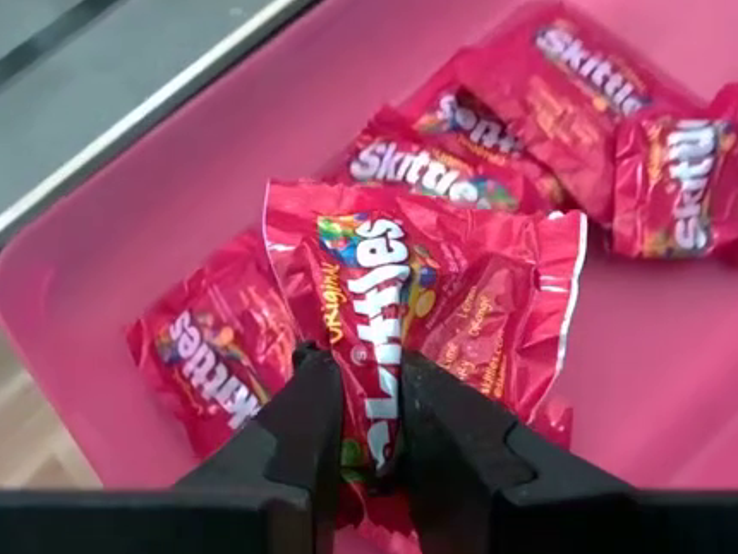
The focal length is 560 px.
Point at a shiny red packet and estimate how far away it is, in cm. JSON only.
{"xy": [402, 158], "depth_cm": 19.0}
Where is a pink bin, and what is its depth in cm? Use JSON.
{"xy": [711, 381], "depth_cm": 18.5}
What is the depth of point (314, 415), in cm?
7.6
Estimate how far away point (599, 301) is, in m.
0.198
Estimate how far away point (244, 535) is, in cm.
3.6
